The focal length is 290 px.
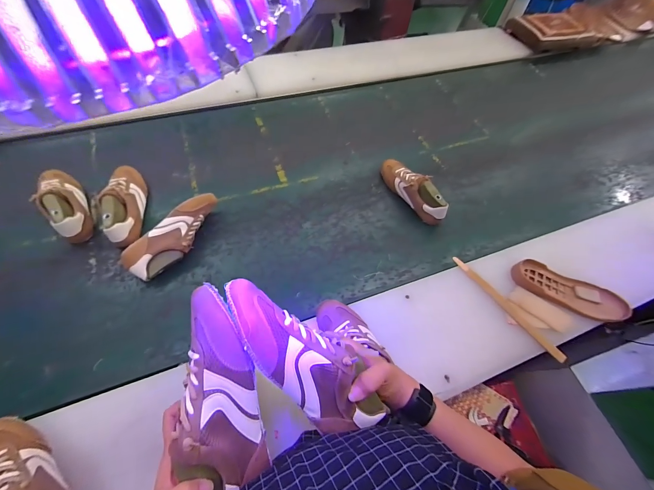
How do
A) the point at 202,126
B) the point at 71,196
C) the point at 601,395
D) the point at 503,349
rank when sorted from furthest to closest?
the point at 202,126
the point at 71,196
the point at 601,395
the point at 503,349

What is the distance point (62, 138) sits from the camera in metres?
0.920

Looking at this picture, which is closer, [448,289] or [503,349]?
[503,349]

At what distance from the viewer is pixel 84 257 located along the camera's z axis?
0.733 m

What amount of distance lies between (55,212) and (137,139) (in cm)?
37.2

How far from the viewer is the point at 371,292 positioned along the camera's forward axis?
2.396 feet

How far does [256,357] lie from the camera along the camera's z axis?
31.3cm

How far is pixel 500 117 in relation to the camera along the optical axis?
3.940 feet

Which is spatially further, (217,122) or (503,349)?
(217,122)

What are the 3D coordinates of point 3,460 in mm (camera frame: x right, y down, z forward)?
(-492, 327, 443)

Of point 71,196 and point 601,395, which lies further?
point 71,196

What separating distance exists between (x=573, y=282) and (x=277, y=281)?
73.5cm

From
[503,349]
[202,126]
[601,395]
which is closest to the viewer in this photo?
[503,349]

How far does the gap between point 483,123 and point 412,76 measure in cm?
37.3

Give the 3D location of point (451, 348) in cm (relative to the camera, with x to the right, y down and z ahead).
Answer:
(26.4, 22.0, 61.8)

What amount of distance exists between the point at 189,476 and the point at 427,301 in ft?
1.761

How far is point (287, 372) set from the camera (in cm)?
32.3

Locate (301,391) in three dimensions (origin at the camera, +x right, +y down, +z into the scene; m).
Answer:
(-0.029, 0.167, 0.333)

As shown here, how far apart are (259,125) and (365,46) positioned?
33.17 inches

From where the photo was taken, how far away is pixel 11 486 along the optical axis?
1.346 feet

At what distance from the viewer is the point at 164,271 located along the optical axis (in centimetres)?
71.1

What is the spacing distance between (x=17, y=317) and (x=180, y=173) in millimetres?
522

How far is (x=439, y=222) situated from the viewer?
873 millimetres
